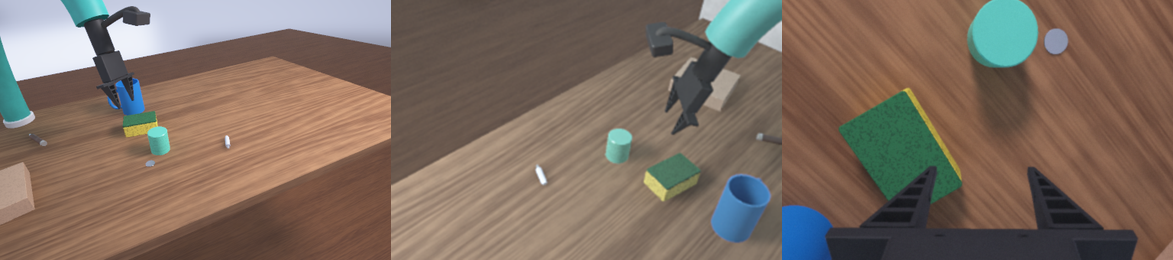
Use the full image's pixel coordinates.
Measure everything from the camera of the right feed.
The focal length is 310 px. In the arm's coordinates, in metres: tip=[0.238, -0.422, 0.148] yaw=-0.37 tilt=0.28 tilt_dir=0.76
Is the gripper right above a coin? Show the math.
Coin: at (1055, 41)
Going straight down, the gripper lands at: (968, 133)
Gap right in the image: about 0.081 m
Gap up in the image: about 0.085 m
Image right, in the arm's axes = (cos(yaw), sin(yaw)) = (cos(-0.37), sin(-0.37)) = (0.932, -0.362)
Image up, in the arm's axes = (-sin(yaw), cos(yaw)) = (0.362, 0.932)
Move = gap right * image right + gap up * image up = 0.081 * (0.932, -0.362) + 0.085 * (0.362, 0.932) = (0.106, 0.050) m
Goal = tip + move = (0.238, -0.422) + (0.106, 0.050) = (0.344, -0.372) m
Length of the move = sqrt(0.106^2 + 0.050^2) = 0.117 m
Lined up (within 0.02 m)? 0.117 >= 0.02, so no
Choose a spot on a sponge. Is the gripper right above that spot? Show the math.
Sponge: at (900, 146)
Going straight down, the gripper lands at: (968, 133)
Gap right in the image: about -0.058 m
Gap up in the image: about -0.002 m
Image right, in the arm's axes = (cos(yaw), sin(yaw)) = (cos(-0.37), sin(-0.37)) = (0.932, -0.362)
Image up, in the arm's axes = (-sin(yaw), cos(yaw)) = (0.362, 0.932)
Move = gap right * image right + gap up * image up = -0.058 * (0.932, -0.362) + (-0.002) * (0.362, 0.932) = (-0.055, 0.019) m
Goal = tip + move = (0.238, -0.422) + (-0.055, 0.019) = (0.183, -0.403) m
Length of the move = sqrt((-0.055)^2 + 0.019^2) = 0.058 m
Lined up (within 0.02 m)? 0.058 >= 0.02, so no
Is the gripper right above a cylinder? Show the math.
Cylinder: at (1002, 33)
Going straight down, the gripper lands at: (968, 133)
Gap right in the image: about 0.021 m
Gap up in the image: about 0.085 m
Image right, in the arm's axes = (cos(yaw), sin(yaw)) = (cos(-0.37), sin(-0.37)) = (0.932, -0.362)
Image up, in the arm's axes = (-sin(yaw), cos(yaw)) = (0.362, 0.932)
Move = gap right * image right + gap up * image up = 0.021 * (0.932, -0.362) + 0.085 * (0.362, 0.932) = (0.050, 0.072) m
Goal = tip + move = (0.238, -0.422) + (0.050, 0.072) = (0.288, -0.350) m
Length of the move = sqrt(0.050^2 + 0.072^2) = 0.088 m
Lined up (within 0.02 m)? 0.088 >= 0.02, so no
